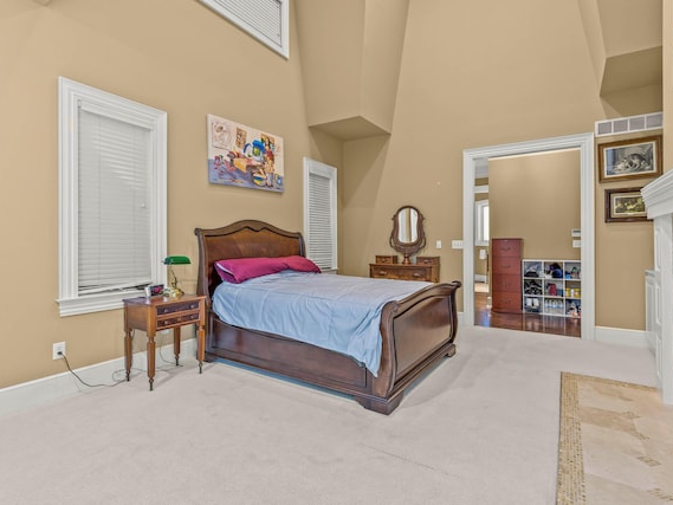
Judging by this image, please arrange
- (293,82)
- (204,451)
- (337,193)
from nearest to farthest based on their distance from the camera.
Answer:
(204,451) < (293,82) < (337,193)

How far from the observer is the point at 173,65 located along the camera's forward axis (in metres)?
3.66

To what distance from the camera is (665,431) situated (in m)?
2.19

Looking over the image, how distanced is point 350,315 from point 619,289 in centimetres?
351

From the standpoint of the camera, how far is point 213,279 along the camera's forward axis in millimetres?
3825

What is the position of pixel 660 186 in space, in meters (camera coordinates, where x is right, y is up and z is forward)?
(2.10, 0.43, 2.37)

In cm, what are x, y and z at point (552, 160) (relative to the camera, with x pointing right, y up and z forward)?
(371, 158, 630)

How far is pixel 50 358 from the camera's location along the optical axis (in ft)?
9.29

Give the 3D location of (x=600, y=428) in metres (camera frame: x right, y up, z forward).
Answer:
(1.62, -1.08, 2.25)

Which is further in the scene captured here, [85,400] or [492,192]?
[492,192]

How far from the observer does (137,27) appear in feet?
11.0

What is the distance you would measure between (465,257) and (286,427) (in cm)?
364

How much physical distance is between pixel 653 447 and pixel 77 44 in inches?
186

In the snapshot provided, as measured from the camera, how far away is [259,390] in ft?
9.61

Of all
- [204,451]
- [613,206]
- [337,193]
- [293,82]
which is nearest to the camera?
[204,451]

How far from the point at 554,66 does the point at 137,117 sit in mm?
4673

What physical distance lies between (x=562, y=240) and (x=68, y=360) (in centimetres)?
675

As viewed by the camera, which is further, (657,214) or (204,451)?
(657,214)

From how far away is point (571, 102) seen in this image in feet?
14.5

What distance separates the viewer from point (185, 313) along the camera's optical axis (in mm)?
3163

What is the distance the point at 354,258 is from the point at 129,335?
3659 millimetres

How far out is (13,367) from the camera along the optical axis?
8.70 feet

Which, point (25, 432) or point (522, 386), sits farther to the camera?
point (522, 386)
